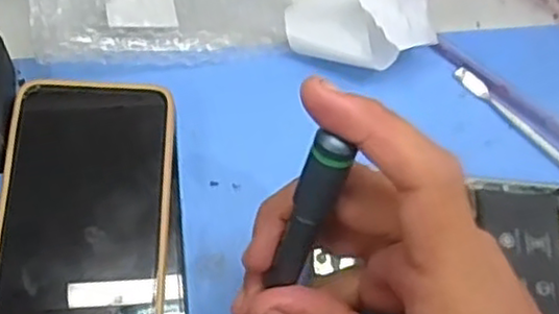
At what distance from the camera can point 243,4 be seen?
1.293 ft

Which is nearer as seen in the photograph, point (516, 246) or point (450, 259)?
point (450, 259)

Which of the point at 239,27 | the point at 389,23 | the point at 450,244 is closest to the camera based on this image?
the point at 450,244

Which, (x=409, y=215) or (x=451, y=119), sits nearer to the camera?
(x=409, y=215)

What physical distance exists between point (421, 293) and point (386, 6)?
164mm

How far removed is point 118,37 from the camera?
1.198ft

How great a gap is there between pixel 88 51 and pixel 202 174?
0.087 m

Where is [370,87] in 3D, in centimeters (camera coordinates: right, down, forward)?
(4.9, -3.8, 39.6)

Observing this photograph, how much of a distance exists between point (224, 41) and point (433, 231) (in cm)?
19.7

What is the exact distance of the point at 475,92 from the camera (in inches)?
15.70

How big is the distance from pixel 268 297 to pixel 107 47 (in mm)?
163

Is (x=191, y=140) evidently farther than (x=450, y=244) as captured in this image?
Yes

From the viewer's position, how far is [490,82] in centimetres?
40.1

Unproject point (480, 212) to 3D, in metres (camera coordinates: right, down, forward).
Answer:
(0.096, 0.026, 0.365)

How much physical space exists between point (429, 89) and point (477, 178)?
0.181 ft

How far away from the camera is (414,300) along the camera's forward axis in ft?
0.787

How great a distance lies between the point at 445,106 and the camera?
1.303 feet

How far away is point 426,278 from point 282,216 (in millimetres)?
61

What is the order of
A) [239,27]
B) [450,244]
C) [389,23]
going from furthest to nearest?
1. [239,27]
2. [389,23]
3. [450,244]

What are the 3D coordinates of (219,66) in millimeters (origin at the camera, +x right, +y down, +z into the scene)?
(-33, -49, 385)

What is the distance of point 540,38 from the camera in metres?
0.423

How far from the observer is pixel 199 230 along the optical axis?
1.147 feet

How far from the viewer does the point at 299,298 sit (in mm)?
276
